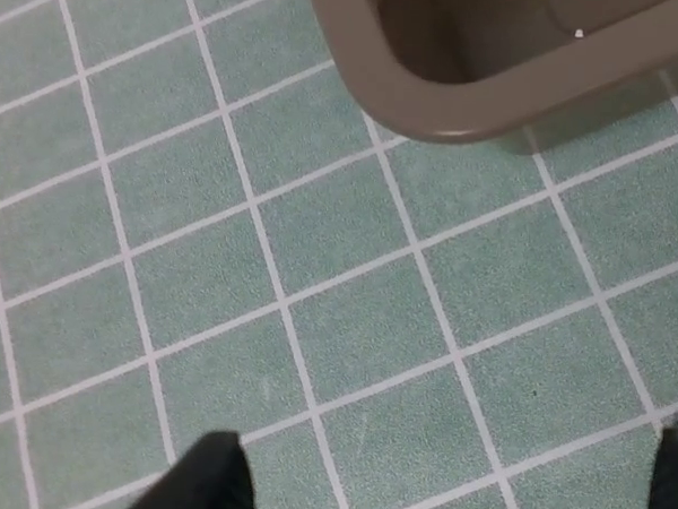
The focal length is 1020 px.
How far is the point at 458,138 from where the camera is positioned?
23.9cm

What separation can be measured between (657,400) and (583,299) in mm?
37

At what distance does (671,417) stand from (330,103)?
156mm

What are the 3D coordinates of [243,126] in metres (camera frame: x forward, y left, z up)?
(0.362, 0.033, 0.045)

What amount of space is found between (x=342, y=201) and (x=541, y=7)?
9.4 cm

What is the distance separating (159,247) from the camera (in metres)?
0.355

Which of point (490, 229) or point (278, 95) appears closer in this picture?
point (490, 229)

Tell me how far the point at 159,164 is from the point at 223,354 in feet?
0.251

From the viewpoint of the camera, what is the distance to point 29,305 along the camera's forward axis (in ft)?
1.189

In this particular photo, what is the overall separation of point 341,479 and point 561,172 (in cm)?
11.7

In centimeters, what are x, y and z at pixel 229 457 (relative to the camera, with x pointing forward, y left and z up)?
(10.8, 1.1, -2.1)

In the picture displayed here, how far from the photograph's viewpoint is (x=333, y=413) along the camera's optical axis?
12.44 inches

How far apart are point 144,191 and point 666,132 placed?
179 millimetres

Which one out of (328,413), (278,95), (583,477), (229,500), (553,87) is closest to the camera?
(229,500)

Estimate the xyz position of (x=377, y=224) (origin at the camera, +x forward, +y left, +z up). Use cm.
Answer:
(33.3, -1.3, 1.0)

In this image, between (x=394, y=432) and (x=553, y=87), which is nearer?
(x=553, y=87)

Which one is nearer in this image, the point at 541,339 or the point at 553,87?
the point at 553,87

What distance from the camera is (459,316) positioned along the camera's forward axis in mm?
314

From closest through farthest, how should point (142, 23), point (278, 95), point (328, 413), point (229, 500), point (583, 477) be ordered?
point (229, 500), point (583, 477), point (328, 413), point (278, 95), point (142, 23)

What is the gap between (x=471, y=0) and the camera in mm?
347

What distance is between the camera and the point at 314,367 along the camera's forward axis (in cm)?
32.3

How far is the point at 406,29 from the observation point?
11.03 inches

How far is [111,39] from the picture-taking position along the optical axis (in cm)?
39.3
